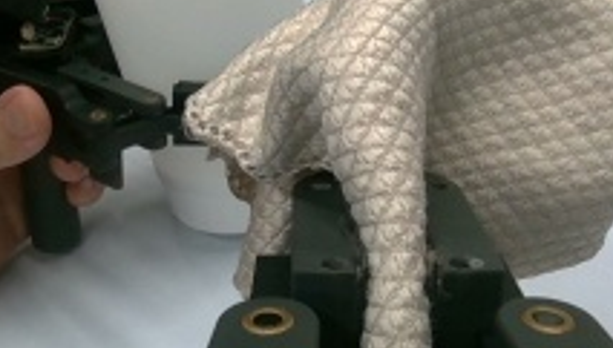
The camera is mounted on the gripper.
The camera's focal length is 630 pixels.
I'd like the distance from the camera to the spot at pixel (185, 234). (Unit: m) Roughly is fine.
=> 0.31m
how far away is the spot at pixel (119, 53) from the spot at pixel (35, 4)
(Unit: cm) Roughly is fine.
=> 3cm
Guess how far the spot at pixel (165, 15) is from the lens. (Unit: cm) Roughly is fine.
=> 23cm
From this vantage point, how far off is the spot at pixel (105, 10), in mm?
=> 238mm
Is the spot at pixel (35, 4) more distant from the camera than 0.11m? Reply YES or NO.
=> YES
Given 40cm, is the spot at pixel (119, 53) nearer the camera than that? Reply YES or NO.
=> YES
